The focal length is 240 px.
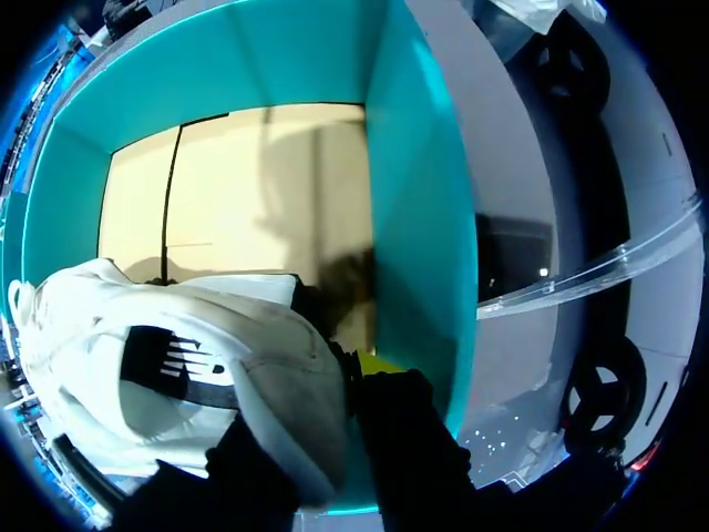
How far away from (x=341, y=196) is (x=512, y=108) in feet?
1.041

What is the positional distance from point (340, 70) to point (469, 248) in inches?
7.45

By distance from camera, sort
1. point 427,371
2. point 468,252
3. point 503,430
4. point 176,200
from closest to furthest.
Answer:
point 468,252 < point 427,371 < point 176,200 < point 503,430

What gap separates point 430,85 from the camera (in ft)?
0.236

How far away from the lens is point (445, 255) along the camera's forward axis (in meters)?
0.081

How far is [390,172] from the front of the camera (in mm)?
144

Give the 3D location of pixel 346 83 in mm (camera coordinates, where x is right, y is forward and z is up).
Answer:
(-1, 172, 170)

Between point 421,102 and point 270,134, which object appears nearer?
point 421,102

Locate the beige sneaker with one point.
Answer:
(167,355)

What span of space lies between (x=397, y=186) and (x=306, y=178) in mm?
103

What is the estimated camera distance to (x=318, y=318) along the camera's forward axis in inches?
7.97

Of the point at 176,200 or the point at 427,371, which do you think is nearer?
the point at 427,371

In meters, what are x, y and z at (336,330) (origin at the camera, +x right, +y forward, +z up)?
(-0.010, 0.204, -0.059)

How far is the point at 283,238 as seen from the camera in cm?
20.1

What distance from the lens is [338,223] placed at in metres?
0.205

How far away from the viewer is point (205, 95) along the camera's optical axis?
0.502 ft

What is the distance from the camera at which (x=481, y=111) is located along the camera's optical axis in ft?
0.735

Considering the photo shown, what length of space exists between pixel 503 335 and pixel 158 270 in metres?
0.390
